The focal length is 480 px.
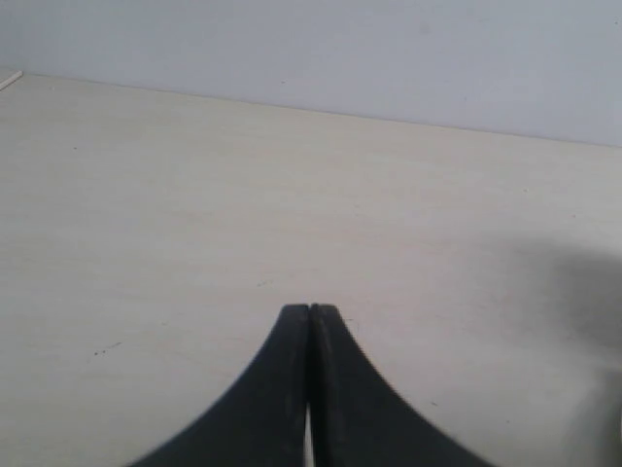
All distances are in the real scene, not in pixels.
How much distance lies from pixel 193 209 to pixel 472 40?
0.393 metres

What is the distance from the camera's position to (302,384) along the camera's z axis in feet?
0.280

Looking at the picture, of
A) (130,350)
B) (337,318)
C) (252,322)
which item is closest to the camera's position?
(337,318)

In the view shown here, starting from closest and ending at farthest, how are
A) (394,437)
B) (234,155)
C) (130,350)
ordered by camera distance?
(394,437)
(130,350)
(234,155)

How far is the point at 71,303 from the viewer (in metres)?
0.334

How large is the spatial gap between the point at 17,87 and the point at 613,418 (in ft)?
2.279

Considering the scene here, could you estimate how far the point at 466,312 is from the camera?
37.1 centimetres

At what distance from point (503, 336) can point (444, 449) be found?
0.325m

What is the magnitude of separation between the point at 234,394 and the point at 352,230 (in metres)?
0.368

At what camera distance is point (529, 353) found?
0.345 m

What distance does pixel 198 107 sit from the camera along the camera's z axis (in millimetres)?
618

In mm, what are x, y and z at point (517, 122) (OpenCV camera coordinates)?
(281, -121, 651)

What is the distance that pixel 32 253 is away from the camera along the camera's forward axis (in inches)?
14.52

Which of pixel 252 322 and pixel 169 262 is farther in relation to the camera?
pixel 169 262

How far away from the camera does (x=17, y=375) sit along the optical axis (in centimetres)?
28.6

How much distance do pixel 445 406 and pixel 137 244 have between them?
26.0 centimetres

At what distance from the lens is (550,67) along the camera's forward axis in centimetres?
60.0

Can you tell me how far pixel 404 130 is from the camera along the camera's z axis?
2.081ft

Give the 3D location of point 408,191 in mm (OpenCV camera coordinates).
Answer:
(106, -22, 508)

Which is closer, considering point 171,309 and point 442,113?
point 171,309

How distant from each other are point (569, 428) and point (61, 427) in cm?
29.8

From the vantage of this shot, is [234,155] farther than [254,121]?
No

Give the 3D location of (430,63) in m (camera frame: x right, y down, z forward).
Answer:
(0.151, -0.185, 0.602)
